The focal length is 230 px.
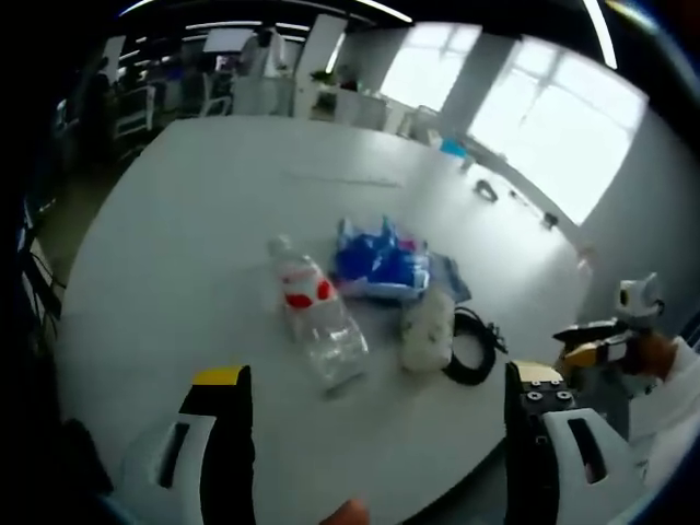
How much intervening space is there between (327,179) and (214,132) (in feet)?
1.515

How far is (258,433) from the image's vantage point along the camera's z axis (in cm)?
14.9

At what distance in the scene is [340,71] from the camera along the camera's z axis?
13.361ft

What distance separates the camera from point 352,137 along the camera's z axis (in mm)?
827

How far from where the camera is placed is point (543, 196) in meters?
1.854

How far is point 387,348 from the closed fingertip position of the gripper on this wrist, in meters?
0.145

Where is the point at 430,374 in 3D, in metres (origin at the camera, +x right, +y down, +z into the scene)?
(0.070, 0.128, 0.254)

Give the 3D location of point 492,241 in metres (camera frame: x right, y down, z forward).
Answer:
(0.343, -0.078, 0.594)

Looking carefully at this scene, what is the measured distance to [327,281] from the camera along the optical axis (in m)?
0.228

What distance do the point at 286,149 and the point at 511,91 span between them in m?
2.796

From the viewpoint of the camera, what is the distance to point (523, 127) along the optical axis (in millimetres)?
1802

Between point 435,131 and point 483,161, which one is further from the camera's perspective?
point 483,161

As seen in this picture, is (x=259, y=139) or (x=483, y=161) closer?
(x=259, y=139)

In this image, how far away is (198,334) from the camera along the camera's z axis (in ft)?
0.606

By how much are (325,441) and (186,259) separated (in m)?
0.270

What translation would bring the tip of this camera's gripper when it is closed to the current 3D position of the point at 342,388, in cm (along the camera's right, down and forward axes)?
(-2.7, 7.0, 8.6)

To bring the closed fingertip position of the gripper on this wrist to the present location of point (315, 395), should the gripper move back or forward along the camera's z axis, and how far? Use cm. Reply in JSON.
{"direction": "forward", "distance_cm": 7.1}

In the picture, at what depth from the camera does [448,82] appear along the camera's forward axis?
2390mm

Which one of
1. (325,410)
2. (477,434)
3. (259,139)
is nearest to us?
(325,410)

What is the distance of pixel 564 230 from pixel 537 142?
97.4 centimetres

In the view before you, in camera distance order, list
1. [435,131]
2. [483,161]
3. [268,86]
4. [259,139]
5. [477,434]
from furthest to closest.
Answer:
1. [483,161]
2. [435,131]
3. [268,86]
4. [259,139]
5. [477,434]

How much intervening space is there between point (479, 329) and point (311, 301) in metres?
0.254

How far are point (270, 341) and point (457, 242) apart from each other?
439 millimetres

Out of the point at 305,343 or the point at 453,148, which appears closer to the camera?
the point at 305,343

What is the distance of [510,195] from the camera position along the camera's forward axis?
126.6 cm

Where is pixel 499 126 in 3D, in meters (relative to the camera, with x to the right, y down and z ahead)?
(1.476, -1.650, 2.024)

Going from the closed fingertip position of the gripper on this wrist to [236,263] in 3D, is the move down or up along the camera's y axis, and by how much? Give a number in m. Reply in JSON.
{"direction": "up", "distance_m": 0.058}
